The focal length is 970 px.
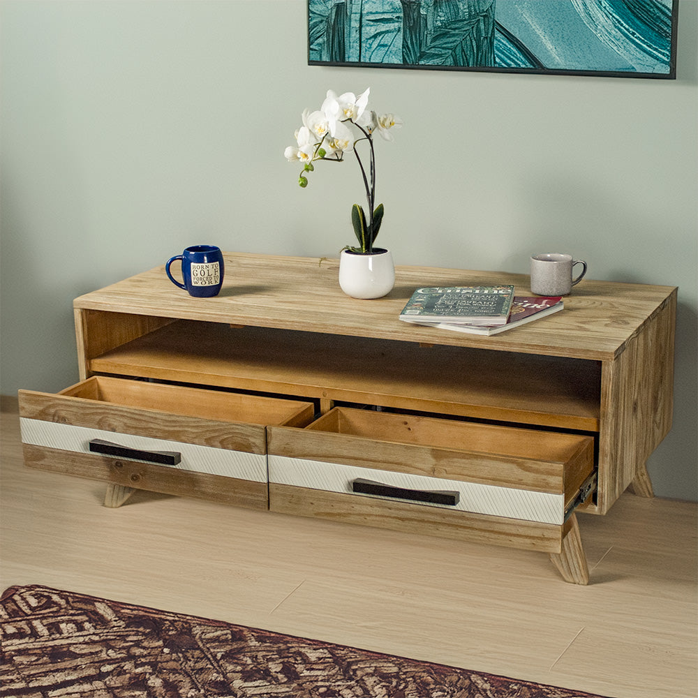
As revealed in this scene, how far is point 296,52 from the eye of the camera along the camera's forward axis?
2.20 metres

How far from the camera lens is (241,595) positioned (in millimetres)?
1776

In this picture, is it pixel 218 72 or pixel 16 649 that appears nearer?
pixel 16 649

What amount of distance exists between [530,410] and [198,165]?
1.05 m

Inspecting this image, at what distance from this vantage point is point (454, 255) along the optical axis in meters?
2.20

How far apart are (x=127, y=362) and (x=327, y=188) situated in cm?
61

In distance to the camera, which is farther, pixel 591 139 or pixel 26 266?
pixel 26 266

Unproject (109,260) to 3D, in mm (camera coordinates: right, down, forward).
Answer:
(-622, -229, 2508)

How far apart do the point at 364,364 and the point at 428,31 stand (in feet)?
2.37

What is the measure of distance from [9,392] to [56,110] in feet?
2.65

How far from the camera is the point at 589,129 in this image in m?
2.02

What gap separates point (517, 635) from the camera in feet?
5.42

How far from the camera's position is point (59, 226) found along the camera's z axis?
253 cm

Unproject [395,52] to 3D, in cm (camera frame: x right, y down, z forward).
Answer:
(10, -64, 210)

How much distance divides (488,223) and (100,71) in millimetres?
1029

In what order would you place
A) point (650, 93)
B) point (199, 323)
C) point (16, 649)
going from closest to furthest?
point (16, 649) → point (650, 93) → point (199, 323)

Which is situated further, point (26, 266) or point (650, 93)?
point (26, 266)

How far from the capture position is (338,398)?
6.36 feet

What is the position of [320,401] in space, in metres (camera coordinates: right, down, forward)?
(-0.06, 0.11, 1.97)

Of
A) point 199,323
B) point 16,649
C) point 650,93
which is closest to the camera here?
point 16,649

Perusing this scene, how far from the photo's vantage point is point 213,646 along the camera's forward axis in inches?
63.7

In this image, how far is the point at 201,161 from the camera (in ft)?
7.70

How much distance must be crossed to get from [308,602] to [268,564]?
0.52 feet
